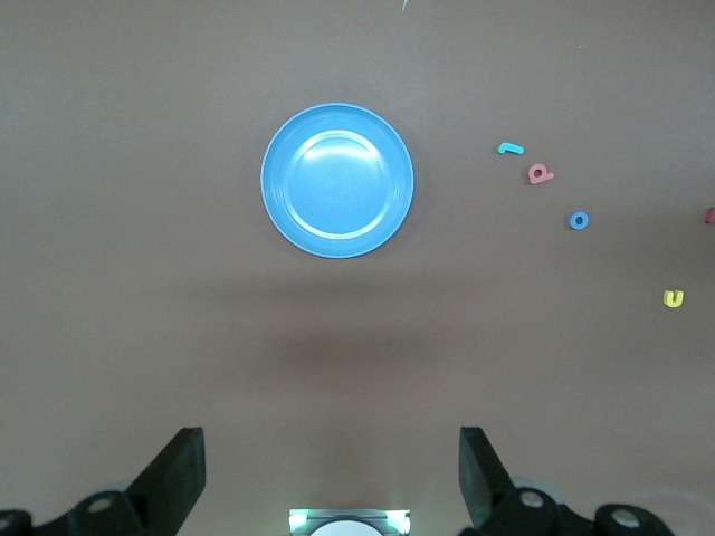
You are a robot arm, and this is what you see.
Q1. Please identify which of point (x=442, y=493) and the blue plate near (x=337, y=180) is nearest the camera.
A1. blue plate near (x=337, y=180)

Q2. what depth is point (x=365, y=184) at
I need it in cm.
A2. 58.1

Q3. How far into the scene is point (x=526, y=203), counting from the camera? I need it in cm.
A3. 59.7

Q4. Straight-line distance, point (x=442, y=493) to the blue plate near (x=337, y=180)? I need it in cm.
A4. 51.5

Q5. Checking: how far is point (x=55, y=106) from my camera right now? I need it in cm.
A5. 55.6

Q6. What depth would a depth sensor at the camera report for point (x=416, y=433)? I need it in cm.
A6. 66.6

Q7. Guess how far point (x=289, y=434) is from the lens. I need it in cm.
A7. 66.2

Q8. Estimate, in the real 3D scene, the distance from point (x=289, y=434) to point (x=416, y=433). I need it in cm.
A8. 19.4

